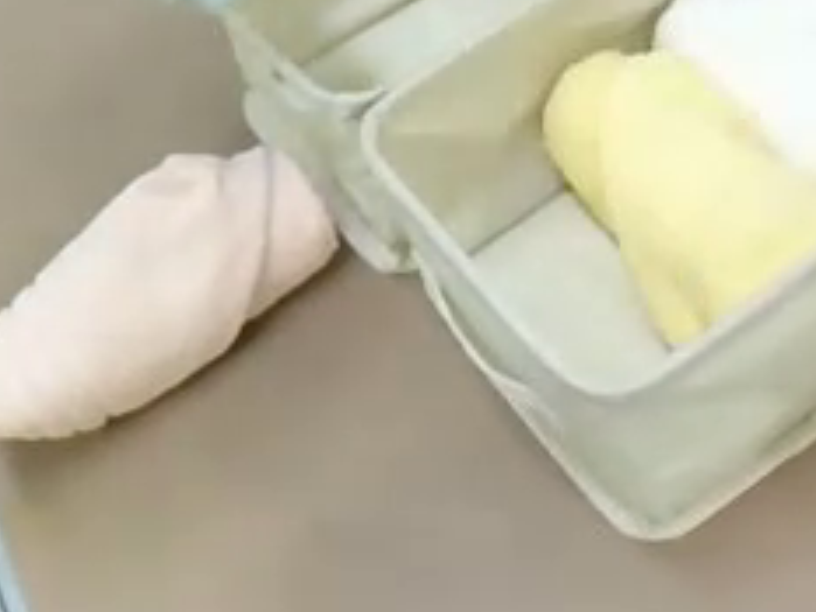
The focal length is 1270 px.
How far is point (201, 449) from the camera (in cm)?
71.4
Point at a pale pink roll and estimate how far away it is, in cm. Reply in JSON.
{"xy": [208, 243], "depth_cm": 70.1}
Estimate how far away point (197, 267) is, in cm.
70.0
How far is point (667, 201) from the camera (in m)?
0.579
